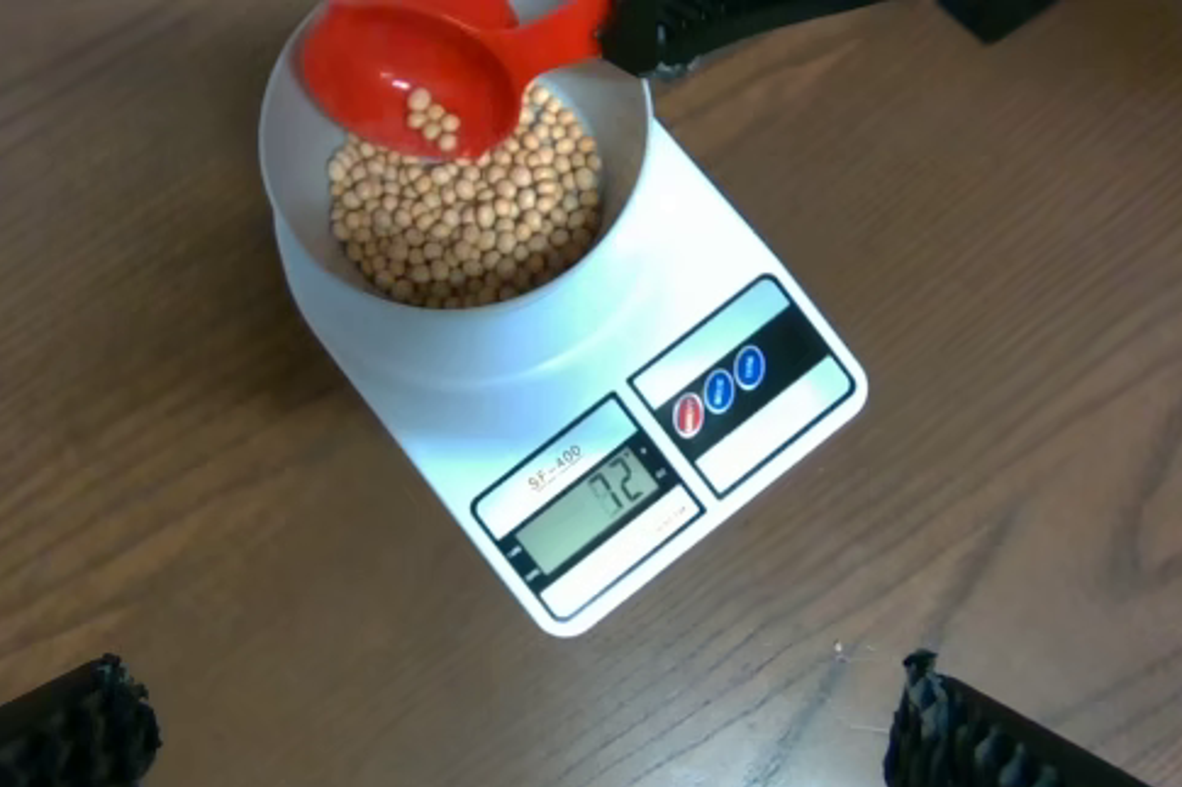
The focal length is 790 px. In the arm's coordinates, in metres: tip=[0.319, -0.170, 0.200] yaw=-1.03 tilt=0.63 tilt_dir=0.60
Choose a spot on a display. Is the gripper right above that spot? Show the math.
Display: at (620, 486)
Going straight down, the gripper lands at: (542, 627)
Offset right in the picture ≈ 0.027 m
Offset up in the picture ≈ 0.051 m
Picture right, in the arm's axes = (cos(yaw), sin(yaw)) = (cos(-1.03), sin(-1.03)) = (0.515, -0.857)
Picture up, in the arm's axes = (-sin(yaw), cos(yaw)) = (0.857, 0.515)
Move = offset right · picture right + offset up · picture up = 0.027 · (0.515, -0.857) + 0.051 · (0.857, 0.515) = (0.058, 0.003) m
Target = tip + move = (0.319, -0.170) + (0.058, 0.003) = (0.377, -0.167) m
Length of the move = √(0.058² + 0.003²) = 0.058 m
Lined up (within 0.02 m)? 0.058 ≥ 0.02, so no
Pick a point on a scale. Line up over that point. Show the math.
Scale: at (598, 405)
Going straight down, the gripper lands at: (542, 627)
Offset right in the picture ≈ 0.020 m
Offset up in the picture ≈ 0.079 m
Picture right, in the arm's axes = (cos(yaw), sin(yaw)) = (cos(-1.03), sin(-1.03)) = (0.515, -0.857)
Picture up, in the arm's axes = (-sin(yaw), cos(yaw)) = (0.857, 0.515)
Move = offset right · picture right + offset up · picture up = 0.020 · (0.515, -0.857) + 0.079 · (0.857, 0.515) = (0.078, 0.024) m
Target = tip + move = (0.319, -0.170) + (0.078, 0.024) = (0.397, -0.146) m
Length of the move = √(0.078² + 0.024²) = 0.082 m
Lined up to begin with (within 0.02 m)? 0.082 ≥ 0.02, so no
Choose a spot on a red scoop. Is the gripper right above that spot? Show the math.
Red scoop: at (386, 49)
Going straight down, the gripper lands at: (542, 627)
Offset right in the picture ≈ -0.047 m
Offset up in the picture ≈ 0.169 m
Picture right, in the arm's axes = (cos(yaw), sin(yaw)) = (cos(-1.03), sin(-1.03)) = (0.515, -0.857)
Picture up, in the arm's axes = (-sin(yaw), cos(yaw)) = (0.857, 0.515)
Move = offset right · picture right + offset up · picture up = -0.047 · (0.515, -0.857) + 0.169 · (0.857, 0.515) = (0.121, 0.127) m
Target = tip + move = (0.319, -0.170) + (0.121, 0.127) = (0.440, -0.043) m
Length of the move = √(0.121² + 0.127²) = 0.175 m
Lined up (within 0.02 m)? 0.175 ≥ 0.02, so no
